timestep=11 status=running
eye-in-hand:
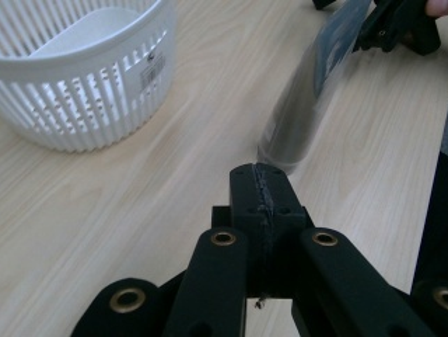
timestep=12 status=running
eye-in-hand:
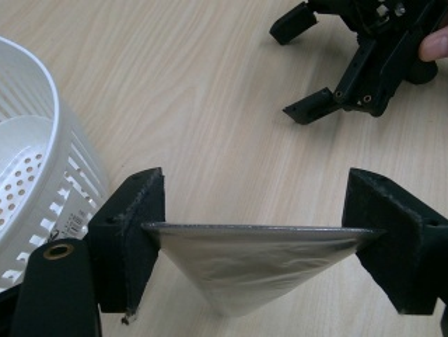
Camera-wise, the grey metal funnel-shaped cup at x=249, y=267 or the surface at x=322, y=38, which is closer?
That's the grey metal funnel-shaped cup at x=249, y=267.
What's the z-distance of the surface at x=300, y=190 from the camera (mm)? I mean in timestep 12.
About 236mm.
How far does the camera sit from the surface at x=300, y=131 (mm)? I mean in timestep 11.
That's 200mm.
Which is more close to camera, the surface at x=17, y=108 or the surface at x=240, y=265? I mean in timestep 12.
The surface at x=240, y=265 is closest.
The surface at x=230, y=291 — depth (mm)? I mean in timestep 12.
Maybe 94mm.
